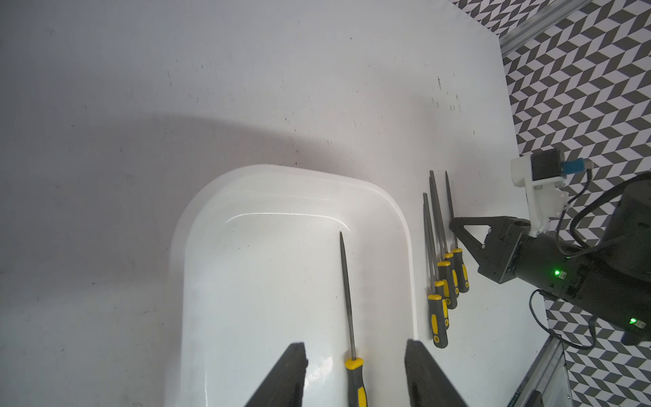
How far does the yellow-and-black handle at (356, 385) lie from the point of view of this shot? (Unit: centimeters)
22.5
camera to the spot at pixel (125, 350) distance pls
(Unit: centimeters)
14.3
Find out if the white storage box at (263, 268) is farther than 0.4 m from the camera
no
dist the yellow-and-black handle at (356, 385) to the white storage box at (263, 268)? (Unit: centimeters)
14.3
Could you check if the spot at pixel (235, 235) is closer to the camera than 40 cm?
yes
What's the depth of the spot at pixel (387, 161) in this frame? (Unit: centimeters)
30.7
